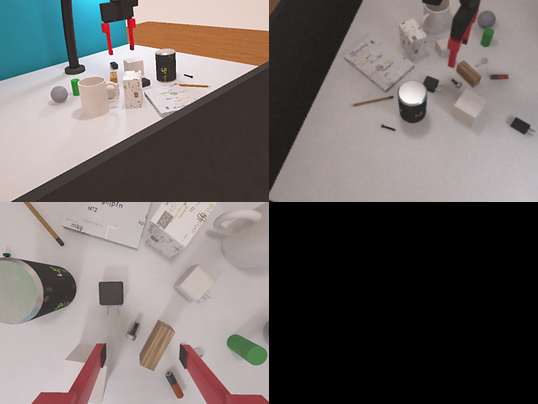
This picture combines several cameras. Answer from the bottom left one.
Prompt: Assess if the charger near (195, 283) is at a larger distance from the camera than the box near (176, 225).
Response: Yes.

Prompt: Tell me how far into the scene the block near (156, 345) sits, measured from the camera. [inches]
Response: Roughly 10.1 in.

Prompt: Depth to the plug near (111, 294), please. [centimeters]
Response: About 26.1 cm.

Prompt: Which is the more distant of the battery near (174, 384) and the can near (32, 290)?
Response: The battery, I'd say.

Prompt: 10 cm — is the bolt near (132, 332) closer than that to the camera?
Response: No.

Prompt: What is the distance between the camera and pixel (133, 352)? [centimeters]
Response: It's about 29.8 cm away.

